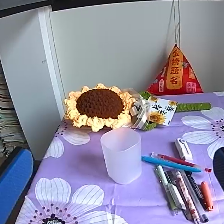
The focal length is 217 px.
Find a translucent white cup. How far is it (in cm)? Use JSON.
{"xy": [120, 156], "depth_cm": 38.2}
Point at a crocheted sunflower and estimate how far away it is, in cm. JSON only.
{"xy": [99, 106], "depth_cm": 57.5}
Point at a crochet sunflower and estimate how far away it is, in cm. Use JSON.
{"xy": [193, 107], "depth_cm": 63.2}
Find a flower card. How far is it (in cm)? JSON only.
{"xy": [156, 113], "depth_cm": 59.6}
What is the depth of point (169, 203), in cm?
35.8
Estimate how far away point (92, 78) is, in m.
0.942
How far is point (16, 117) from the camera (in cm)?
107.3
